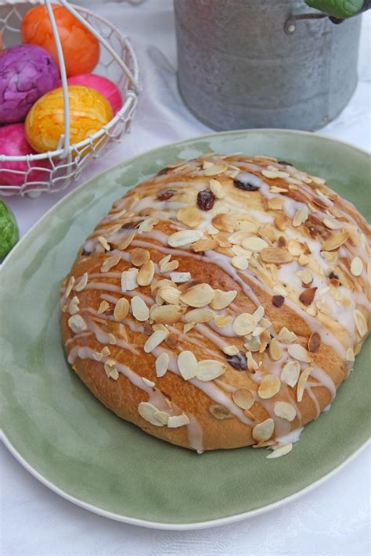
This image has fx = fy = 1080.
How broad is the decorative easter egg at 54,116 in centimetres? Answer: Probably around 3.7 cm.
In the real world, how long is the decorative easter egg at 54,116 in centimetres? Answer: close to 5.7 cm
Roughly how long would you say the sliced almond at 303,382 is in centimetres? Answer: That's around 2.0 cm.
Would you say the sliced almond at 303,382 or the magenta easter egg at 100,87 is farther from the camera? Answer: The magenta easter egg, I'd say.
